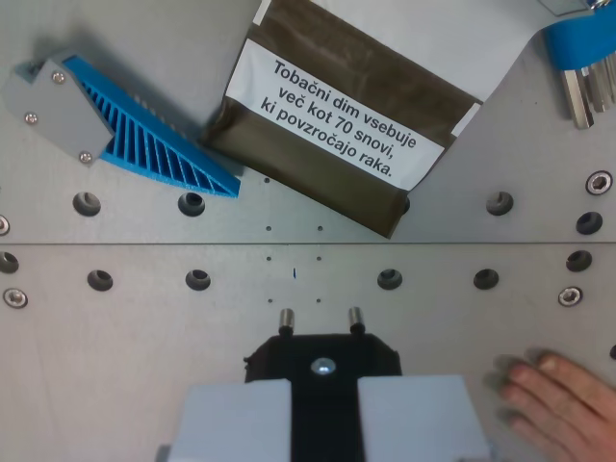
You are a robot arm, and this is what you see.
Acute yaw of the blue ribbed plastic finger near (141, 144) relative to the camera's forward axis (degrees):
47
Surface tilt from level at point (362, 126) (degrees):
16
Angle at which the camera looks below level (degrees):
64
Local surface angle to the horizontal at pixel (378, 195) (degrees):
5
